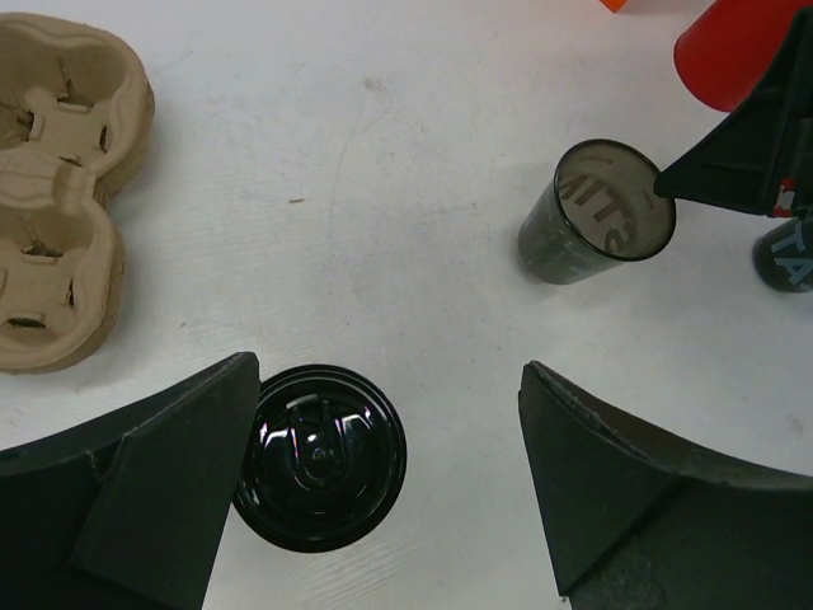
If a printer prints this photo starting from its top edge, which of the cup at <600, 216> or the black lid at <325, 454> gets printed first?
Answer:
The cup
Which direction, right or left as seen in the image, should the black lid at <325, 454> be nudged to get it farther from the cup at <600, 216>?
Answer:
Left
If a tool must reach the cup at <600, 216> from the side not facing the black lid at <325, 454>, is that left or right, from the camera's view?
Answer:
Right
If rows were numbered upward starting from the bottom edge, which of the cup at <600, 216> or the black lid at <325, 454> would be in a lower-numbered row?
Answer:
The black lid
